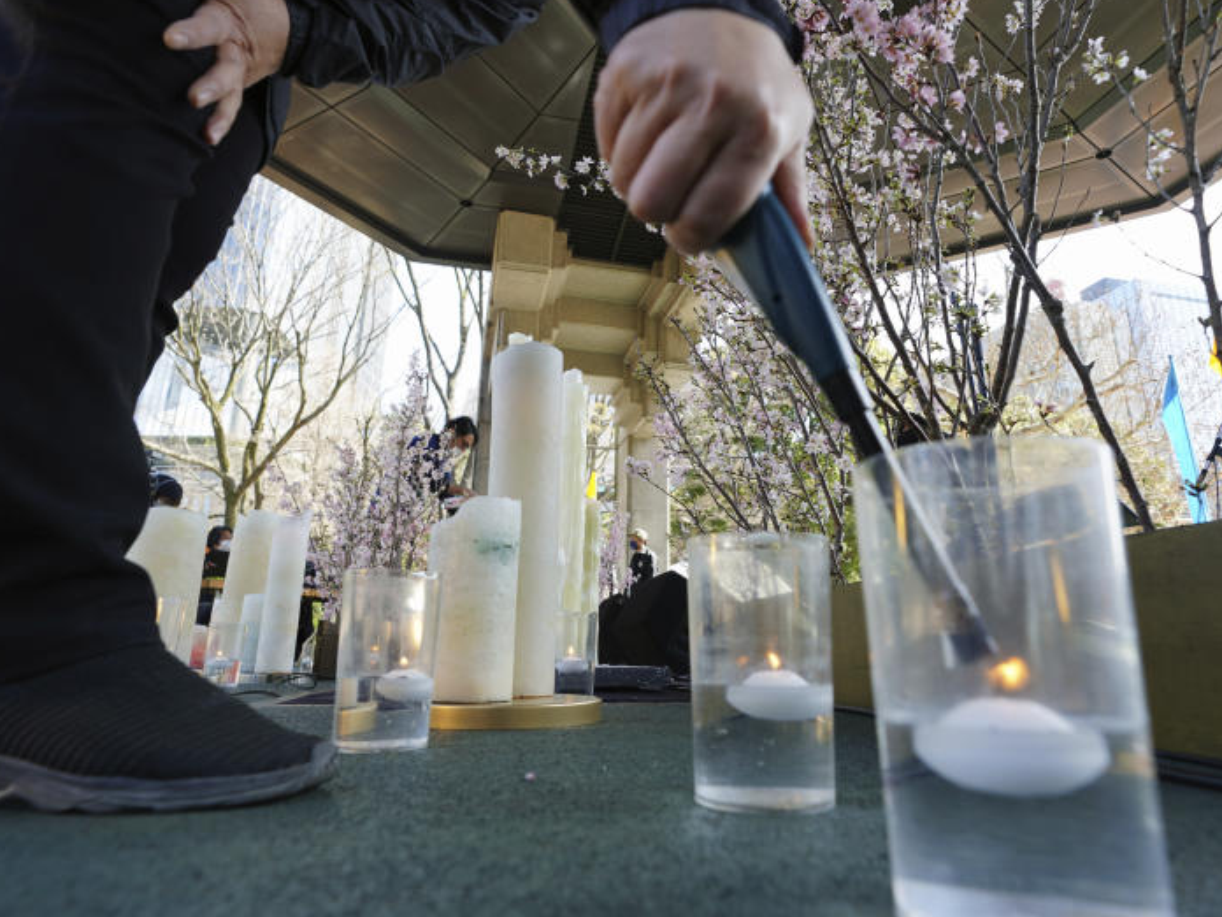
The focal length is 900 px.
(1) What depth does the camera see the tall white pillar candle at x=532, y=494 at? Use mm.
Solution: 1058 millimeters
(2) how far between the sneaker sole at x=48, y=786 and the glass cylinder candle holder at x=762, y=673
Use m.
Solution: 0.419 meters
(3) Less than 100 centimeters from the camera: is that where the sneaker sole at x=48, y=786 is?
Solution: yes
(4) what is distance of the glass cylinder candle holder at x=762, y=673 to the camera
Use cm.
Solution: 56.4 centimeters
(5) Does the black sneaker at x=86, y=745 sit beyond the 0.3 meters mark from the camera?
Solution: yes
